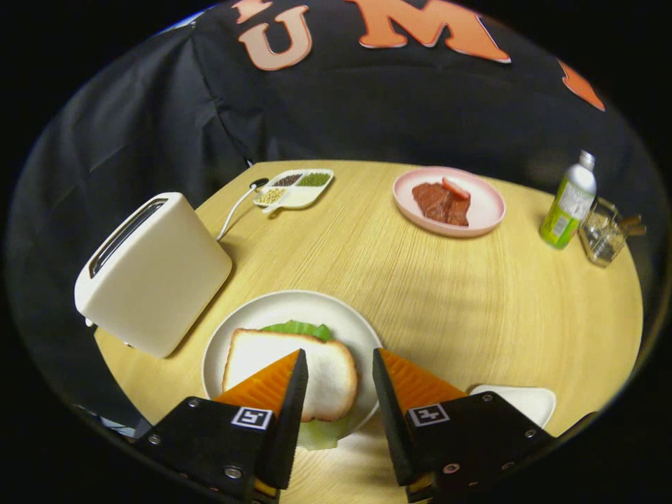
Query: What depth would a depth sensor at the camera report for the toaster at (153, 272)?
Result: Close to 20.4 centimetres.
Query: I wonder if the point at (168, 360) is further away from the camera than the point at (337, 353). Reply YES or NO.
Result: YES
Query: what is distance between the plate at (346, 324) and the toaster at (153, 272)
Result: I get 23.4 centimetres.
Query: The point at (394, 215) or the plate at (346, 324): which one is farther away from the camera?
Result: The point at (394, 215), it's more distant.
